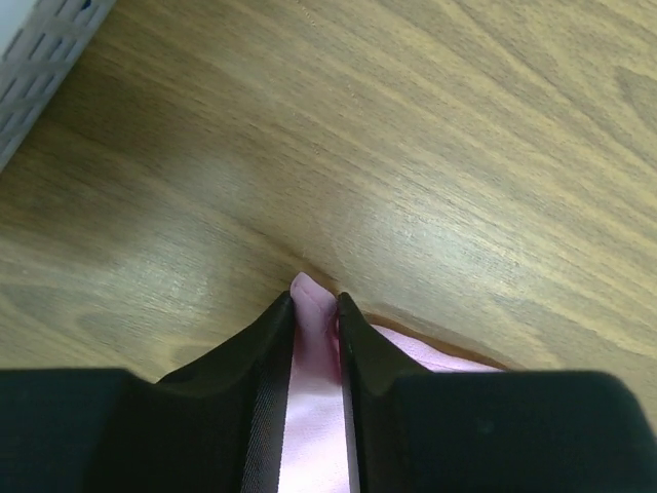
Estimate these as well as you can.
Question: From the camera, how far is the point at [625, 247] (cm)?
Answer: 16.4 cm

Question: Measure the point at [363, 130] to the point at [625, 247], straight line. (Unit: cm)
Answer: 12.0 cm

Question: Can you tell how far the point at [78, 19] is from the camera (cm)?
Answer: 10.4 cm

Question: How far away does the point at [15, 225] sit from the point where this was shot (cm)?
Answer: 13.4 cm

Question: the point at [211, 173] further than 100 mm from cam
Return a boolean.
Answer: true

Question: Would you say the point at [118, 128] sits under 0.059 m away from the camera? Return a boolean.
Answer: false

